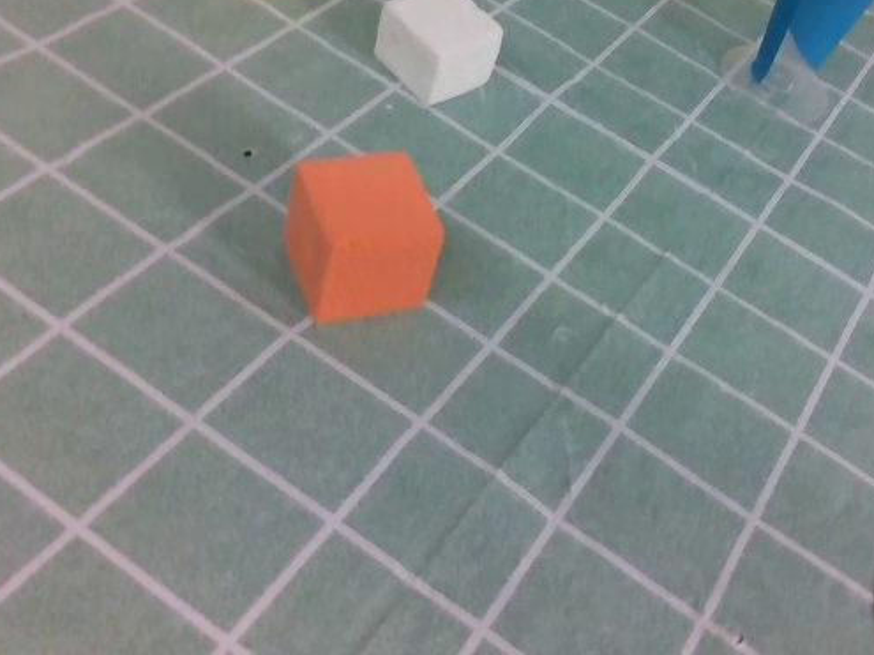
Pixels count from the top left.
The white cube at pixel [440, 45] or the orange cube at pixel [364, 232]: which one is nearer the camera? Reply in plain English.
Comparing the white cube at pixel [440, 45] with the orange cube at pixel [364, 232], the nearer to the camera is the orange cube.
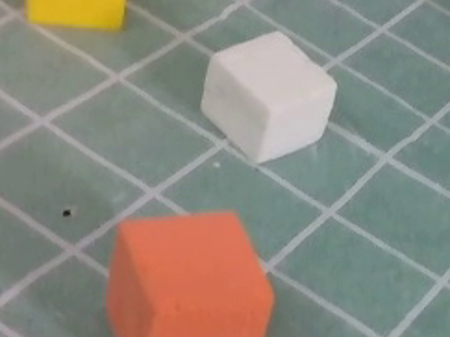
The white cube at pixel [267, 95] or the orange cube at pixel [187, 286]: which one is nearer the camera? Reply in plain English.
Comparing the white cube at pixel [267, 95] with the orange cube at pixel [187, 286], the nearer to the camera is the orange cube.
